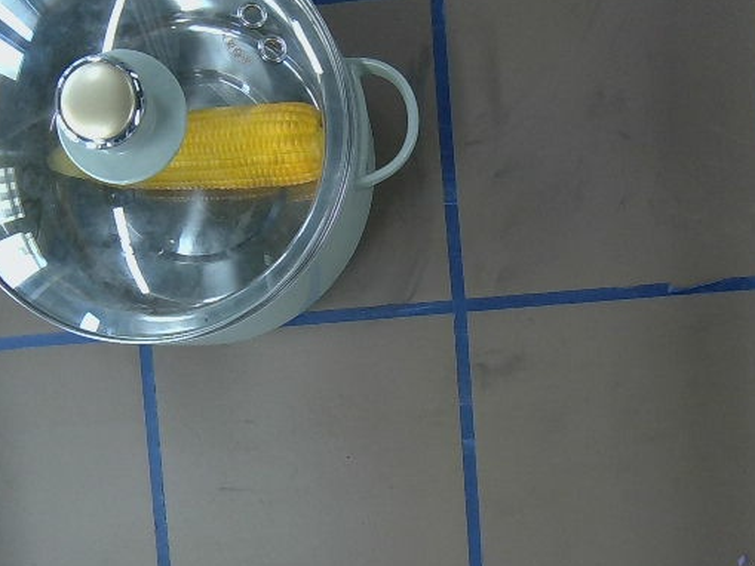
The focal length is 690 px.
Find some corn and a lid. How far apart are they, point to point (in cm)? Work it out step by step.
Corn: at (260, 144), depth ≈ 42.4 cm
Lid: at (28, 242), depth ≈ 41.8 cm
Gap in the image plane ≈ 15.3 cm
Depth gap = 42.4 - 41.8 = 0.6 cm
Straight-line distance = sqrt(gap in the image plane^2 + depth gap^2) = sqrt(15.3^2 + 0.6^2) = 15.3 cm
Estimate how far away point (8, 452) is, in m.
0.545
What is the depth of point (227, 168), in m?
0.429
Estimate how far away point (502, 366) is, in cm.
51.4
